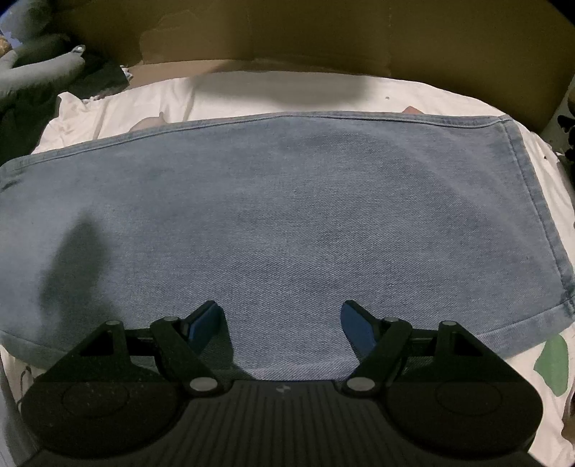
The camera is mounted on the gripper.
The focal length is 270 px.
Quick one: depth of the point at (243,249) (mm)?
roughly 174 millimeters
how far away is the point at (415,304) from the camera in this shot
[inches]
roughly 5 inches
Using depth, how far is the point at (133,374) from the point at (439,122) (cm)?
roughly 26 centimeters
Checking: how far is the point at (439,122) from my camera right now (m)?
roughly 0.19 meters
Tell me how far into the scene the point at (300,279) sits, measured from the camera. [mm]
roughly 162 millimeters
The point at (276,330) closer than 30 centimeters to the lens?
yes
